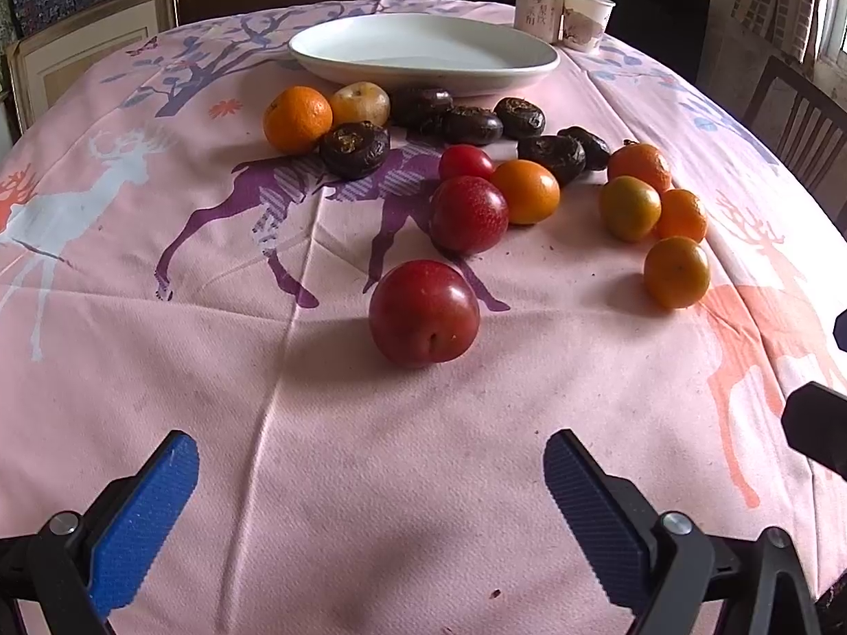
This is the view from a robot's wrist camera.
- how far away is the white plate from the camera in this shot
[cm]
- around 38.2 cm
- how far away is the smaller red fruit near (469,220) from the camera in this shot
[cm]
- around 18.0 cm
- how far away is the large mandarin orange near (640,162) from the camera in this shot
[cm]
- around 20.4 cm
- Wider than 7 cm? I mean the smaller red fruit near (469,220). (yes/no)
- no
